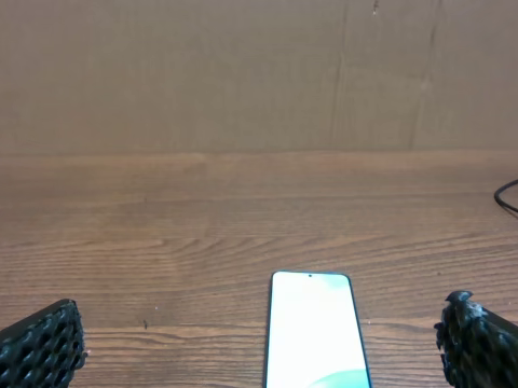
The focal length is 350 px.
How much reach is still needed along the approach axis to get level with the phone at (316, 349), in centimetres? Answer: About 11.8 cm, forward only.
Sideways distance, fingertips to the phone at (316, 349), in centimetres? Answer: Roughly 5.1 cm to the right.
